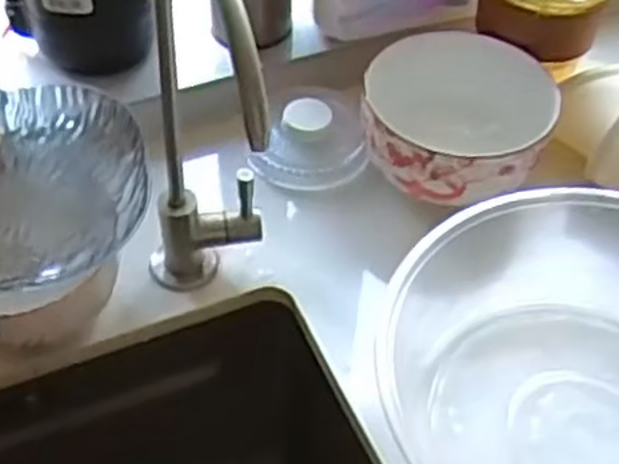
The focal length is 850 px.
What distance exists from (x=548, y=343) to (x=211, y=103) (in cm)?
28.7

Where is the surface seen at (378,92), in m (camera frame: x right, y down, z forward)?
(0.049, -0.100, 0.612)

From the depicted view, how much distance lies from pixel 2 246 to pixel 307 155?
22.2 cm

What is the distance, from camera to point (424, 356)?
49.3cm

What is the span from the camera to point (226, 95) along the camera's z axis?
0.615 meters

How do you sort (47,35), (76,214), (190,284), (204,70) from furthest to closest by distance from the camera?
(204,70), (47,35), (190,284), (76,214)

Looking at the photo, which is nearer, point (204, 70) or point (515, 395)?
point (515, 395)

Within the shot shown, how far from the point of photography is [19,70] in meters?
0.644

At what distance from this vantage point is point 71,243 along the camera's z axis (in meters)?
0.468

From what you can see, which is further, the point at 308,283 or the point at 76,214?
the point at 308,283

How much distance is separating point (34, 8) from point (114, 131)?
0.452ft

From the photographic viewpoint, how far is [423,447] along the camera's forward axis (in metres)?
0.462

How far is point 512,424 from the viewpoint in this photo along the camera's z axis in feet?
1.554

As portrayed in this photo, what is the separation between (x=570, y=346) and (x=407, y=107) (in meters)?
0.203

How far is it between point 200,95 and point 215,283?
0.157m

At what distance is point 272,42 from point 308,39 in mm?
40

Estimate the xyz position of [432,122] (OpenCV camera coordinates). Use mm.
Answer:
(86, -77, 601)

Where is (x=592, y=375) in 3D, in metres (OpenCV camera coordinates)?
(0.162, 0.082, 0.496)

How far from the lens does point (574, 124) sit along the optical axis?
58.0 centimetres

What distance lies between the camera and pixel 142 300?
0.524 meters

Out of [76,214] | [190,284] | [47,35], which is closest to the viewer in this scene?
[76,214]

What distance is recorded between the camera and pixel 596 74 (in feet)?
1.927

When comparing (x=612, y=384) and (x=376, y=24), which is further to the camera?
(x=376, y=24)
